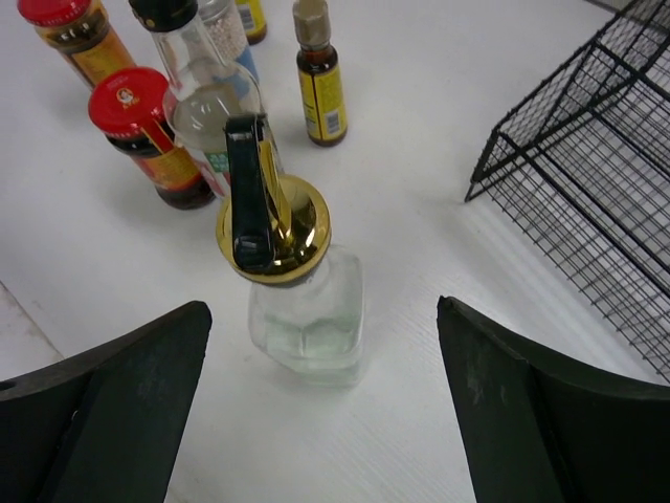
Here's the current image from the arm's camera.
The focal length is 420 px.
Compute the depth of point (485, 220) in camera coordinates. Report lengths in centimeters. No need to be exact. 40cm.
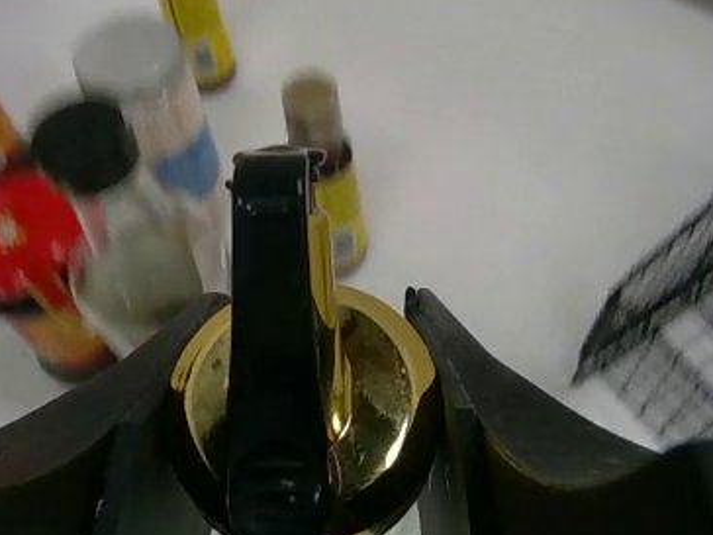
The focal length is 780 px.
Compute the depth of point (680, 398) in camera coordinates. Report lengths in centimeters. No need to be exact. 44cm.
